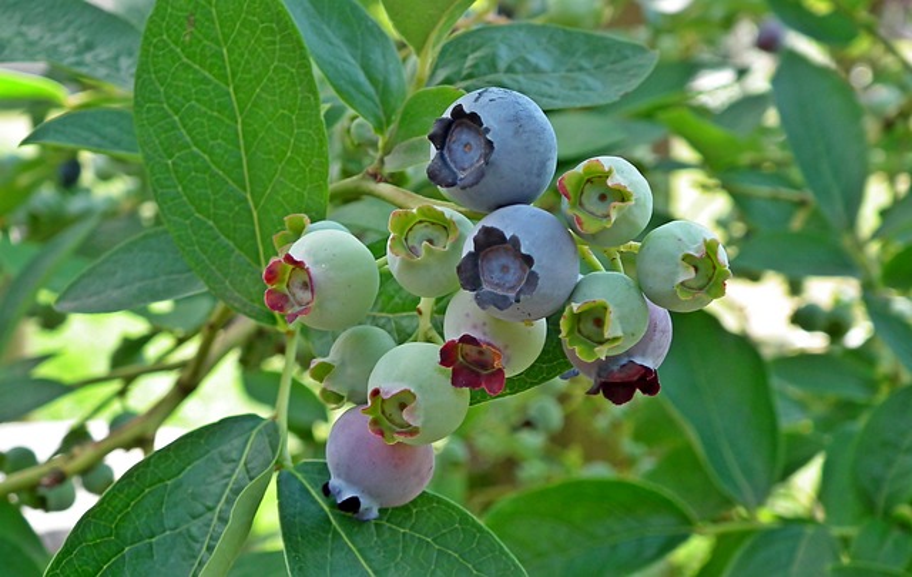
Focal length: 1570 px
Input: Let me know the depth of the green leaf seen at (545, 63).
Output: The green leaf seen at (545, 63) sits about 20.9 centimetres away.
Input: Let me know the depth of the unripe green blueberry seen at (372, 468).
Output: The unripe green blueberry seen at (372, 468) sits about 17.3 centimetres away.
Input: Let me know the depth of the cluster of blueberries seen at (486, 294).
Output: The cluster of blueberries seen at (486, 294) sits about 15.5 centimetres away.
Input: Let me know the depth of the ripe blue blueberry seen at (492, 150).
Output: The ripe blue blueberry seen at (492, 150) sits about 16.0 centimetres away.
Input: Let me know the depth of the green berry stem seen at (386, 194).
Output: The green berry stem seen at (386, 194) sits about 18.5 centimetres away.
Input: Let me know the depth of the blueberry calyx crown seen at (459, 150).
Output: The blueberry calyx crown seen at (459, 150) sits about 16.3 centimetres away.
